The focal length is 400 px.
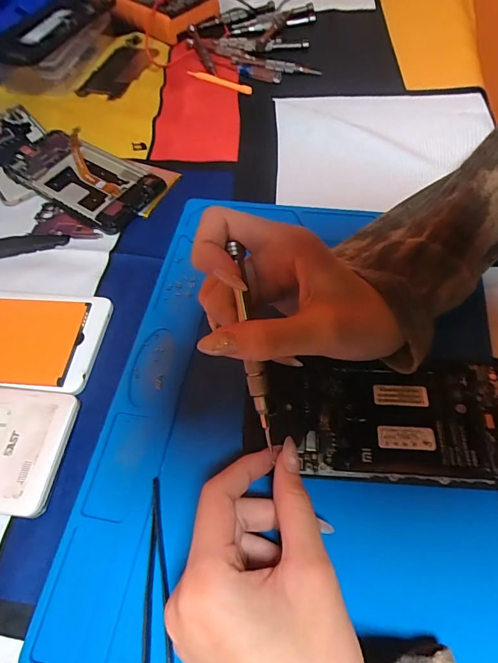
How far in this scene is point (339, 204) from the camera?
0.40 meters

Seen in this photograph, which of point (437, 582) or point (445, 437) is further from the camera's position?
point (445, 437)

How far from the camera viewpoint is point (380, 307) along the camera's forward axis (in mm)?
201

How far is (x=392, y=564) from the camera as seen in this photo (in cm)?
20.0

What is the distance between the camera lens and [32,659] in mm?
184

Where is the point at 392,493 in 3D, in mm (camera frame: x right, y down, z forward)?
(76, 86, 213)

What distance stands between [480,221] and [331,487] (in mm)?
184

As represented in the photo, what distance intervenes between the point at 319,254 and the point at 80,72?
0.46 m

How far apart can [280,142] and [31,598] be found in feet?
1.30

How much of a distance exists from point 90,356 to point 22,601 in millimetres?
138

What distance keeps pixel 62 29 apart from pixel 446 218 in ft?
1.56

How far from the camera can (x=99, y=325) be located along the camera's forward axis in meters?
0.28

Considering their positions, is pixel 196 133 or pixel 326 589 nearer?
pixel 326 589

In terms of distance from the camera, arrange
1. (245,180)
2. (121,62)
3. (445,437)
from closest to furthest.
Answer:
(445,437) < (245,180) < (121,62)

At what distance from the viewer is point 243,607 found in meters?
0.14

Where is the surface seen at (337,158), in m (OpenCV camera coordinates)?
(0.083, -0.161, 0.379)

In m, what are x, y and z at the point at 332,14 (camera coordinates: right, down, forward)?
(0.105, -0.401, 0.517)

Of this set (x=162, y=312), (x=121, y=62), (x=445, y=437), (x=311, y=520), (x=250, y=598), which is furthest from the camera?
(x=121, y=62)

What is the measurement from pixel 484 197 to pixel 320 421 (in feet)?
0.57

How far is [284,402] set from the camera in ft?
0.77

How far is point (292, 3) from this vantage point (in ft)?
1.72

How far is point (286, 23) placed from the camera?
497 millimetres

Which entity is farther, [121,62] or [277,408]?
[121,62]
